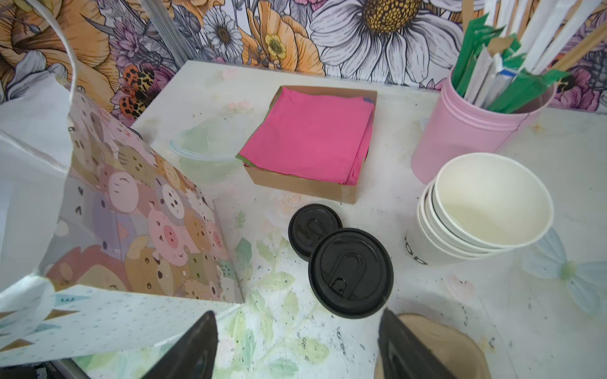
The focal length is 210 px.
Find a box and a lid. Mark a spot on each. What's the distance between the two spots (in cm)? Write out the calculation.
Box: pixel (334, 191), depth ~ 36.5 cm
Lid: pixel (351, 274), depth ~ 21.6 cm
Offset across the image ~ 8.3 cm
Depth offset = 36.5 - 21.6 = 14.9 cm
Distance = sqrt(offset across the image**2 + depth offset**2) = sqrt(8.3**2 + 14.9**2) = 17.1 cm
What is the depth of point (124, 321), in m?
0.18
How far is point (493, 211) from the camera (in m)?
0.20
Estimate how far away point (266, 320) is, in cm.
32.3
